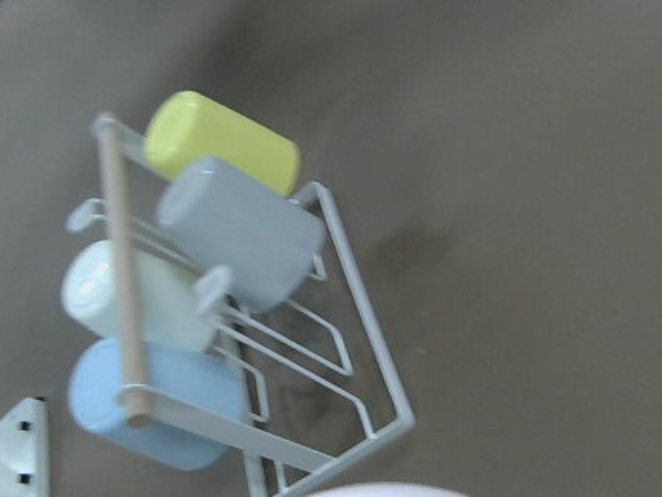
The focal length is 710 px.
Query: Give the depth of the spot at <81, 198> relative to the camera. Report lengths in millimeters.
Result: 889
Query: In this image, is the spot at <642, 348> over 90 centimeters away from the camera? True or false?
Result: False
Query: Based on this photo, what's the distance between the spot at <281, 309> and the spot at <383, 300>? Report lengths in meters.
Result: 0.10
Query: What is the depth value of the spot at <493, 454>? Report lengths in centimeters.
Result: 40
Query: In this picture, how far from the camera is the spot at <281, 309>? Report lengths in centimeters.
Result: 57
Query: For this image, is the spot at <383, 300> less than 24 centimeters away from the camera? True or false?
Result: False
